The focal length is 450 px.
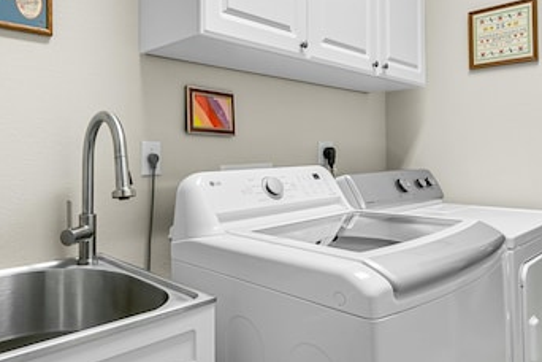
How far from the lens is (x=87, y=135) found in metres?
1.24

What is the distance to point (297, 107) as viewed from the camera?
2106 millimetres

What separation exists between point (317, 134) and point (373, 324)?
1.43m

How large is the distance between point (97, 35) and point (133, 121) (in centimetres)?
30

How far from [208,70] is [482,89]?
1.46 metres

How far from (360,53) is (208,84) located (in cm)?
67

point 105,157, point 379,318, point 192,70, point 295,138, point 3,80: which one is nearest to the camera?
point 379,318

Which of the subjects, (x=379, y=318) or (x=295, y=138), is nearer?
(x=379, y=318)

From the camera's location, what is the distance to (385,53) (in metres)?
2.04

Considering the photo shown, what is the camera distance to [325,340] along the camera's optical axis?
3.20 ft

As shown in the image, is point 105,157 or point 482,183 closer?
point 105,157

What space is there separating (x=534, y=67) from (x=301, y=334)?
73.1 inches

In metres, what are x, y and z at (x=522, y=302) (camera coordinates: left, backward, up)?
(-0.79, -1.48, -0.38)

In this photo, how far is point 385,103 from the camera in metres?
2.71

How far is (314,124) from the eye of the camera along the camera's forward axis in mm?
2202

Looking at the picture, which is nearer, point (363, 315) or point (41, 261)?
point (363, 315)

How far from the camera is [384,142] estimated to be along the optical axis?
272 cm

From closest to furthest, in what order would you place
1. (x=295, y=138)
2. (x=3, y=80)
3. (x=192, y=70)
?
(x=3, y=80), (x=192, y=70), (x=295, y=138)

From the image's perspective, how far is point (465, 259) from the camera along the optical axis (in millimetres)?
1111

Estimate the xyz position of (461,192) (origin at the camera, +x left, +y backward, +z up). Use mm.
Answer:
(-1005, -2419, -54)

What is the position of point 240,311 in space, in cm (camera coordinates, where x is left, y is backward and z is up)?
(8, -117, -33)

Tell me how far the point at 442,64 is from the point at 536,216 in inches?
39.3

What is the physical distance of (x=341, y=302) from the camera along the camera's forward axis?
94cm
